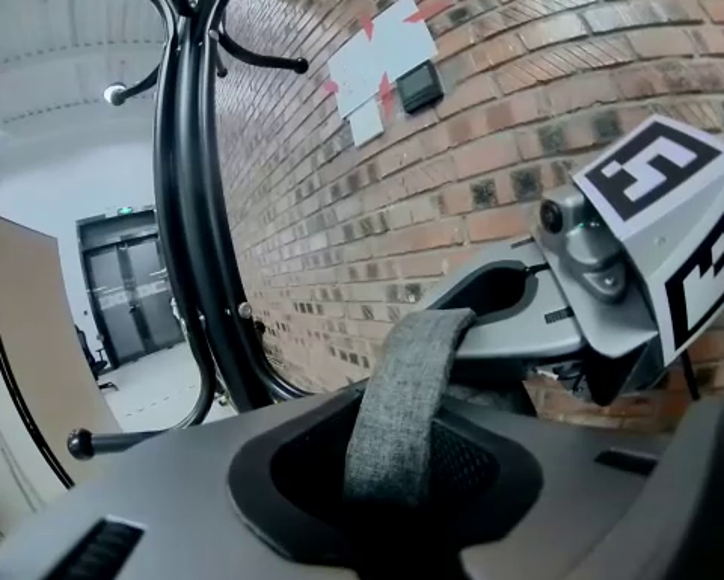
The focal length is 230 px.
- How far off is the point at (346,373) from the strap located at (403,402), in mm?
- Straight line: 831 millimeters.
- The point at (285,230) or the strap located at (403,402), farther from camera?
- That would be the point at (285,230).
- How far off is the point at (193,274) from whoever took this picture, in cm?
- Somewhere near 14.2 centimeters.
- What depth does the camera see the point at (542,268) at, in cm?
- The camera is 10.1 centimeters from the point at (542,268).
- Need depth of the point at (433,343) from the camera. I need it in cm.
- About 9.0 centimeters.
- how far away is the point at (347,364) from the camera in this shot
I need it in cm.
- 83.4 centimeters from the camera.
